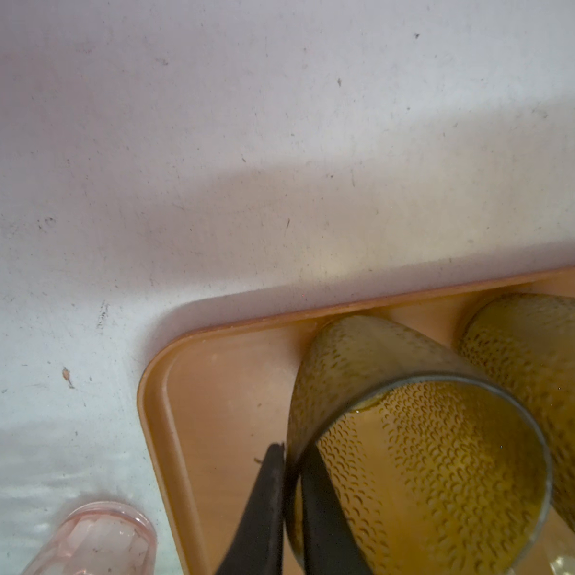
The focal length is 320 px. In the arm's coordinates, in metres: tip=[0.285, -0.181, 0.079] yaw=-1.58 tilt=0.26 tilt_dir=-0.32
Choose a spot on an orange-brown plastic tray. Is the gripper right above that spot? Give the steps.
Orange-brown plastic tray: at (216, 384)
Where the gripper would land: (276, 362)
Error right in the image: about -0.030 m
Error up in the image: about -0.010 m
Image right, in the arm's axes = (cos(yaw), sin(yaw)) = (cos(-1.58), sin(-1.58)) = (-0.009, -1.000)
Image up, in the arm's axes = (-sin(yaw), cos(yaw)) = (1.000, -0.009)
Move = error right * image right + error up * image up = -0.030 * (-0.009, -1.000) + (-0.010) * (1.000, -0.009) = (-0.010, 0.030) m
New position = tip + move = (0.285, -0.181) + (-0.010, 0.030) = (0.275, -0.151) m
Length of the move = sqrt((-0.010)^2 + 0.030^2) = 0.032 m
Lined up (within 0.02 m)? 0.032 >= 0.02, so no
